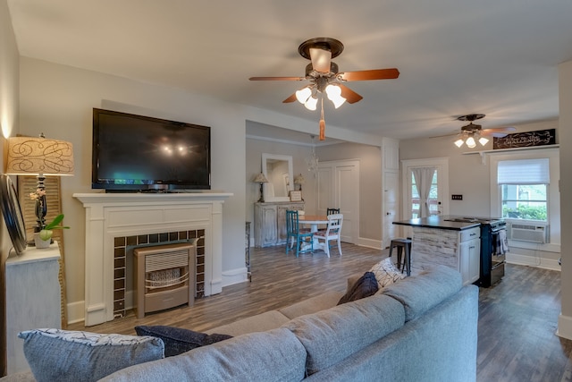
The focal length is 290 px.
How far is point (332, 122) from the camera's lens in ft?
17.1

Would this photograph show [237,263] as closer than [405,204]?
Yes

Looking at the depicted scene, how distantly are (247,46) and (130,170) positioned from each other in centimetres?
177

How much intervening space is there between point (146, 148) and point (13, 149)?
4.14 feet

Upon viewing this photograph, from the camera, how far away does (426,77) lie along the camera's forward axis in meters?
3.11

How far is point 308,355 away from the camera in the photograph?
1.02 m

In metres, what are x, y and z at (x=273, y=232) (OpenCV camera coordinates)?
(-0.28, 0.97, 6.82)

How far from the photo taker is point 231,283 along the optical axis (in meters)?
4.05

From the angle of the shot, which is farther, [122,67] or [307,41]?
[122,67]

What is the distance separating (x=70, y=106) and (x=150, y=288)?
2026mm

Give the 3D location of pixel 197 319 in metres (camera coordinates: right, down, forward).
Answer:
(-0.92, 1.33, 3.00)

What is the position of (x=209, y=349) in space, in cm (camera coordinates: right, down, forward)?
(-24, 50, 90)

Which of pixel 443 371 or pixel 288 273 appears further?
pixel 288 273

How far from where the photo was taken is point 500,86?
338 centimetres

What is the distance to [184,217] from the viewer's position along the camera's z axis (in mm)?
3471

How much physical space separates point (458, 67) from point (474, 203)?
4029 mm

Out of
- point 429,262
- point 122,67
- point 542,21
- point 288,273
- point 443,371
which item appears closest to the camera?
point 443,371

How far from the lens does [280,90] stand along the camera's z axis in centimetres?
352

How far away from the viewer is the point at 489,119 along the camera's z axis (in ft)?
16.3

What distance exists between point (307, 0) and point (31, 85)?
266 centimetres

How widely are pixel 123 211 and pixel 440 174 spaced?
6.18 meters

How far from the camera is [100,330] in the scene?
277 centimetres

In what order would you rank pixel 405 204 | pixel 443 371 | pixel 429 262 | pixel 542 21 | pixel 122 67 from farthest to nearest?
1. pixel 405 204
2. pixel 429 262
3. pixel 122 67
4. pixel 542 21
5. pixel 443 371
